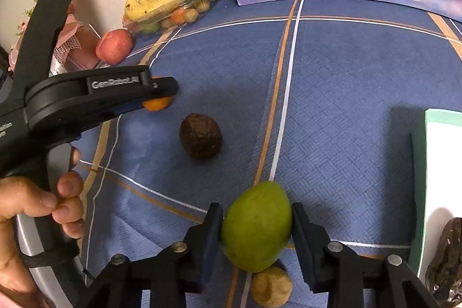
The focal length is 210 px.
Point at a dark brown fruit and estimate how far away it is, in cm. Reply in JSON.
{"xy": [200, 136], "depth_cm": 14.2}
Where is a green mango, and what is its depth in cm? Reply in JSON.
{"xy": [256, 227], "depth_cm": 9.6}
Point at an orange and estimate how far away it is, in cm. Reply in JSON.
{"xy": [156, 104], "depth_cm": 18.1}
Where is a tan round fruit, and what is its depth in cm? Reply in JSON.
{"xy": [272, 291], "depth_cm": 9.4}
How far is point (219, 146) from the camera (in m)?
0.15
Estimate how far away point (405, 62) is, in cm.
13.5
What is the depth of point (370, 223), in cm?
10.8
